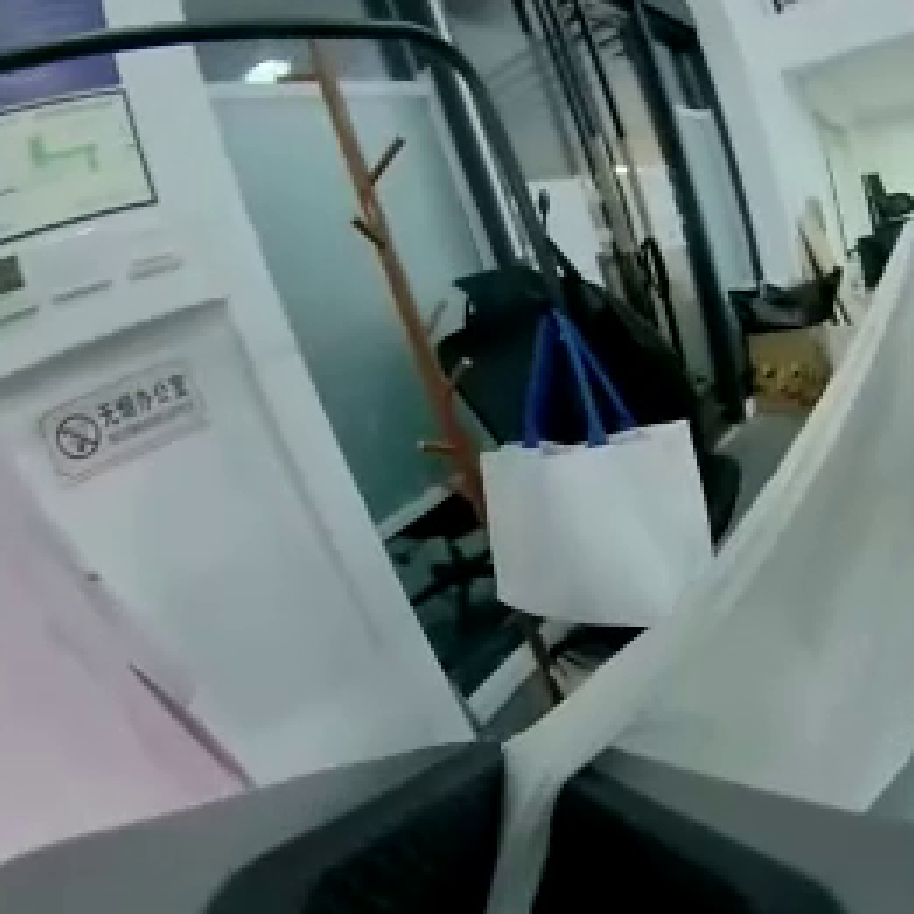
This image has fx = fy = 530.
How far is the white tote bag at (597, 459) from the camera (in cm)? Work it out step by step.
Physical size ~ 38.3 cm
Endpoints: (597, 362), (597, 621)
Apparent size = 621 - 362 = 259 px
Depth = focal length * physical size / apparent size = 530 * 38.3 / 259 = 78.4 cm
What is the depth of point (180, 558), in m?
0.763
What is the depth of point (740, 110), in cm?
300.3
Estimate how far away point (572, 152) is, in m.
1.981
